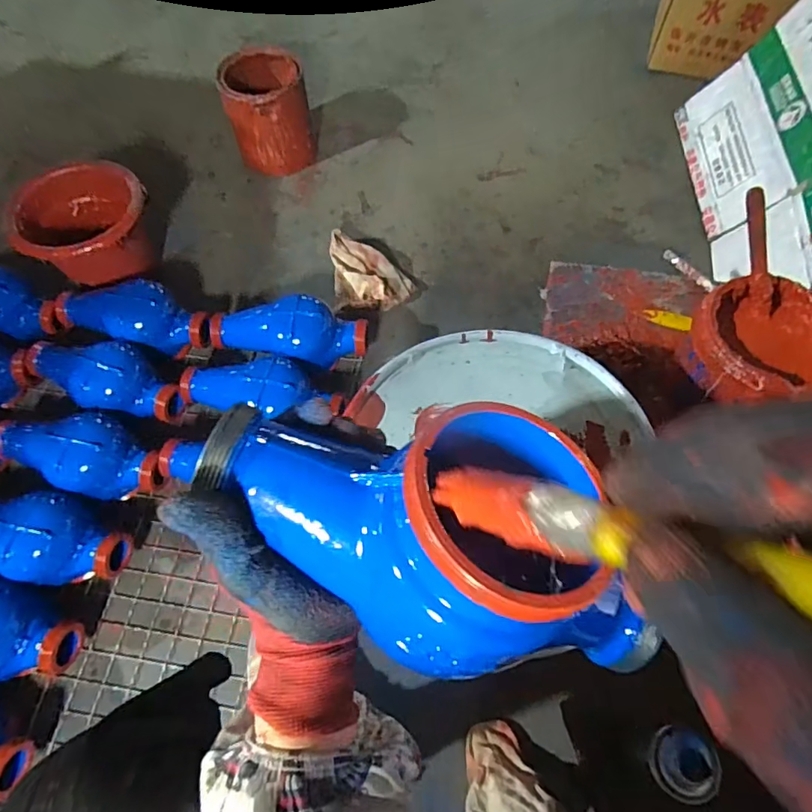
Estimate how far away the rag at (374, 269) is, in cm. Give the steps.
Edge pixels: (334, 286), (417, 286)
Physical size ≈ 14.7 cm
Apparent size = 417 − 334 = 83 px
Focal length ≈ 520 px
Depth = focal length × physical size ÷ apparent size = 520 × 14.7 ÷ 83 = 92.1 cm
